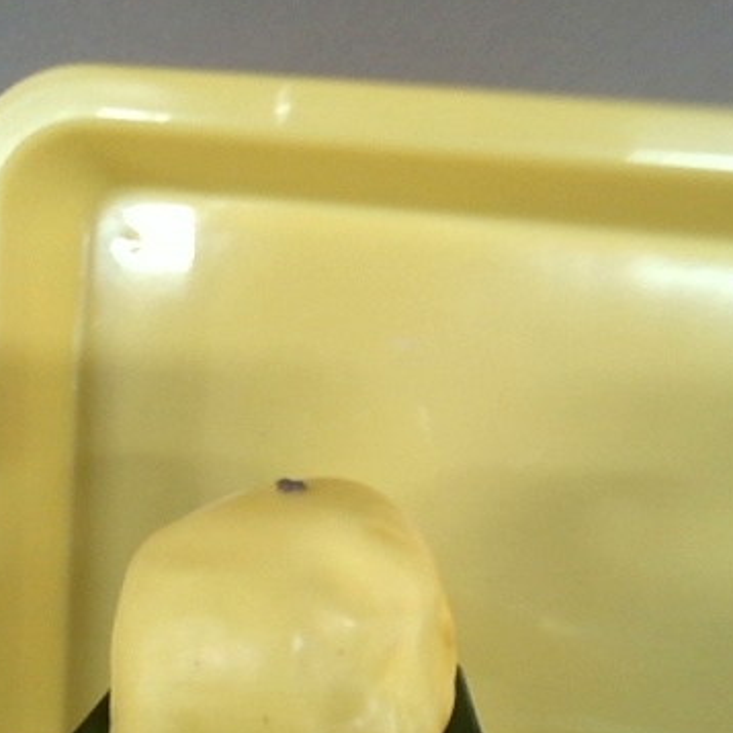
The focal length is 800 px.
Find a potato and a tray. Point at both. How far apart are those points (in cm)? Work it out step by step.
Potato: at (283, 625), depth ≈ 12.0 cm
Tray: at (656, 357), depth ≈ 22.1 cm
Gap in the image plane ≈ 10.9 cm
Depth gap = 22.1 − 12.0 = 10.1 cm
Distance = √(gap in the image plane² + depth gap²) = √(10.9² + 10.1²) = 14.9 cm
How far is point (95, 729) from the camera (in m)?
0.131
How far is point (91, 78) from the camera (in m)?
0.202
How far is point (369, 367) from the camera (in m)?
0.226
